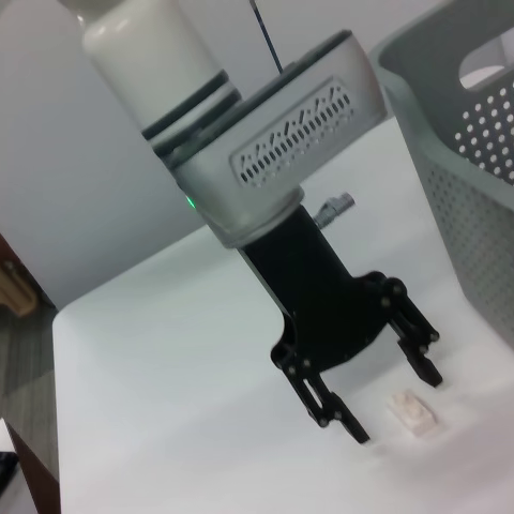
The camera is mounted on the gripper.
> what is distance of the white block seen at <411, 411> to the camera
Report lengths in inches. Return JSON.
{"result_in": 16.3}
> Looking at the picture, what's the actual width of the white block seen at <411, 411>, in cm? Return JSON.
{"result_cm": 2.0}
